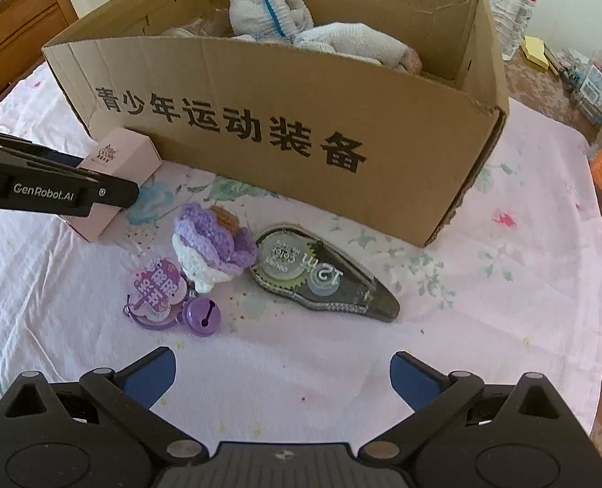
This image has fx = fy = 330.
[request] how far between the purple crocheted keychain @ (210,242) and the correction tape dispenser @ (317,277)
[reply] 5.8 centimeters
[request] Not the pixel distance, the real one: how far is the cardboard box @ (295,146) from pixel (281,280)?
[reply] 7.0 centimeters
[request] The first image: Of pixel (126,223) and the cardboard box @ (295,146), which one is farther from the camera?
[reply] Pixel (126,223)
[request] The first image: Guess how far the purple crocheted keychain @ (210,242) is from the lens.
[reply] 15.3 centimeters
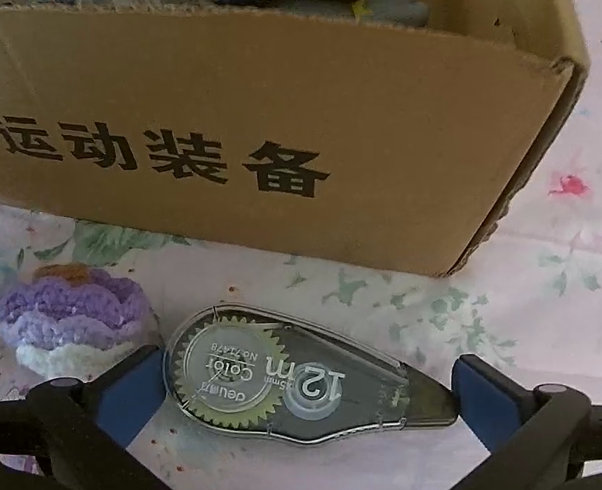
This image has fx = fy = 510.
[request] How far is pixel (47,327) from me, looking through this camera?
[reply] 13.6 centimeters
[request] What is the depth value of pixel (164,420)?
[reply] 15.9 centimeters
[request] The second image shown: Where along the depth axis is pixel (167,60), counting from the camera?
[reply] 10.5 centimeters
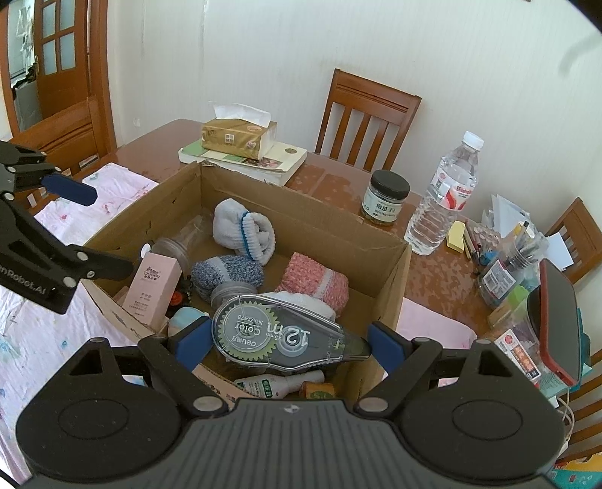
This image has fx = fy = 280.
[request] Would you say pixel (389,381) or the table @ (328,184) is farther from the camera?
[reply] The table @ (328,184)
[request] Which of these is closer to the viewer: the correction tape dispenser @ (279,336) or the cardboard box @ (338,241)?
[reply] The correction tape dispenser
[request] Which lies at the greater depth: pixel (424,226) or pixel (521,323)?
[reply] Pixel (424,226)
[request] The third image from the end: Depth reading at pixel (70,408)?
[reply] 6.4 centimeters
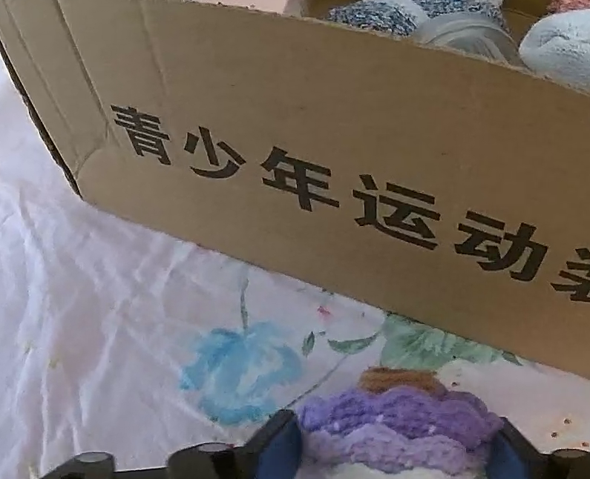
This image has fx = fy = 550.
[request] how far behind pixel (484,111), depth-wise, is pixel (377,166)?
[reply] 2.8 centimeters
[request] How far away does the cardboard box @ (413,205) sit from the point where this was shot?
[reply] 13.3 centimeters
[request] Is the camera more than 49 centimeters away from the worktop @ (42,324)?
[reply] No
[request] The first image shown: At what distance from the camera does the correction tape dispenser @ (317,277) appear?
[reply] 17.3 centimeters
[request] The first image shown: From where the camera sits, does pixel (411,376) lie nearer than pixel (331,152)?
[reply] Yes
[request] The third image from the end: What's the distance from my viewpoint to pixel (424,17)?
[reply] 17.9 centimeters
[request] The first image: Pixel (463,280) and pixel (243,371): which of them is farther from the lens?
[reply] Pixel (463,280)
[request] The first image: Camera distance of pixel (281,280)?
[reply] 17.4 centimeters
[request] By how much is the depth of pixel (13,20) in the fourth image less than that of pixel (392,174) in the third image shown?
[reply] 31.8 centimeters
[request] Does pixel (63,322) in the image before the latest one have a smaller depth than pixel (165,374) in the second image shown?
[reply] No
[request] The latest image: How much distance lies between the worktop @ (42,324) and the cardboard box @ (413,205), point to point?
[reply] 14.8 centimeters
